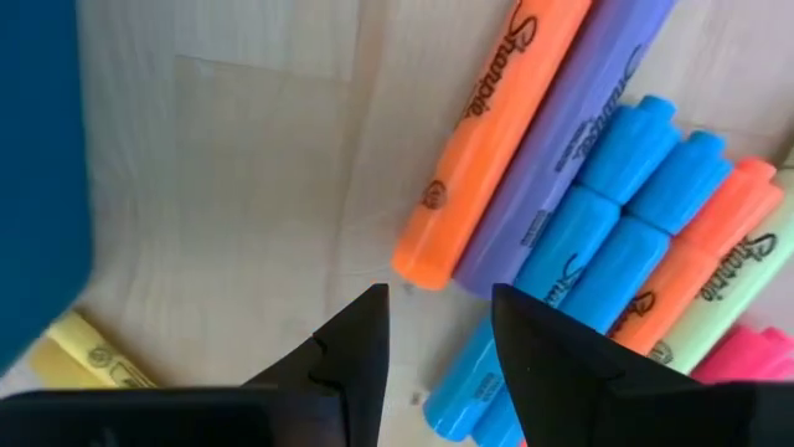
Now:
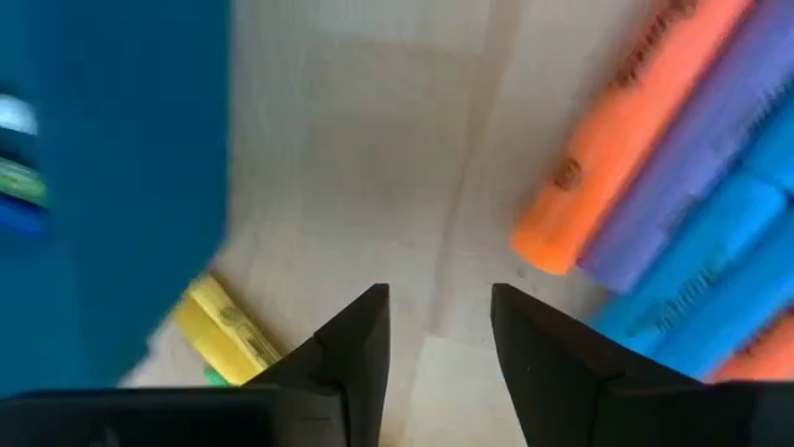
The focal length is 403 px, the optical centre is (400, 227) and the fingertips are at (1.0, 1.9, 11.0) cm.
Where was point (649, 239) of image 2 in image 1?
[511, 251]
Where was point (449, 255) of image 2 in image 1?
[337, 277]
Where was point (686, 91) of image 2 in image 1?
[528, 117]
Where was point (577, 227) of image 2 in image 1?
[448, 245]
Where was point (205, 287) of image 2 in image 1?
[69, 328]
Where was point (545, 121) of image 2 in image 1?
[415, 144]
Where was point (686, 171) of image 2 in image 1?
[535, 189]
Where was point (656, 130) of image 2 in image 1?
[507, 152]
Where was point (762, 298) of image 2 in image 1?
[612, 300]
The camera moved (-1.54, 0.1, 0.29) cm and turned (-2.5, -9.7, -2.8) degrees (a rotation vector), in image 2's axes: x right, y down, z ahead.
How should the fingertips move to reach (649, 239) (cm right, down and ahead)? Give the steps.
Match in image 1: (511, 251)
Lens distortion: small
Without the rotation = (511, 251) rotated by (2.5, 9.7, 2.8) degrees = (587, 242)
Shift in x = 587 - 649 = -62 px
Pixels from centre = 587 - 400 = 187 px
Depth = (focal length * move right - pixels from centre * move ahead) / shift = (403 * (-1.54) - 187 * 0.29) / (-62) = (-620.62 - 54.23) / (-62) = -674.85 / (-62) = 10.9 cm
Right of the camera = (x - centre x) * depth / focal length = (649 - 400) * 10.9 / 403 = 6.7 cm
Down from the camera = (y - centre y) * depth / focal length = (239 - 227) * 10.9 / 403 = 0.3 cm
From the fingertips = (right, down, depth) - fingertips = (6.7, 0.3, 10.9) - (1.0, 1.9, 11.0) = (5.7, -1.6, -0.1) cm
Between the fingers? no
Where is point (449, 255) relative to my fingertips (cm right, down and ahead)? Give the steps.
Match in image 1: (337, 277)
Lens distortion: small
Without the rotation = (337, 277) rotated by (2.5, 9.7, 2.8) degrees = (404, 257)
Shift in x = 404 - 449 = -45 px
Pixels from centre = 404 - 400 = 4 px
Depth = (focal length * move right - pixels from centre * move ahead) / shift = (403 * (-1.54) - 4 * 0.29) / (-45) = (-620.62 - 1.16) / (-45) = -621.78 / (-45) = 13.8 cm
Right of the camera = (x - centre x) * depth / focal length = (449 - 400) * 13.8 / 403 = 1.7 cm
Down from the camera = (y - centre y) * depth / focal length = (255 - 227) * 13.8 / 403 = 1.0 cm
From the fingertips = (right, down, depth) - fingertips = (1.7, 1.0, 13.8) - (1.0, 1.9, 11.0) = (0.7, -0.9, 2.8) cm
Between the fingers? no
